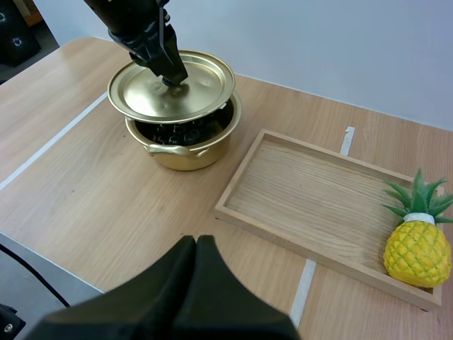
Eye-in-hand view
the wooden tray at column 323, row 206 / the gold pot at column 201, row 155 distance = 18 cm
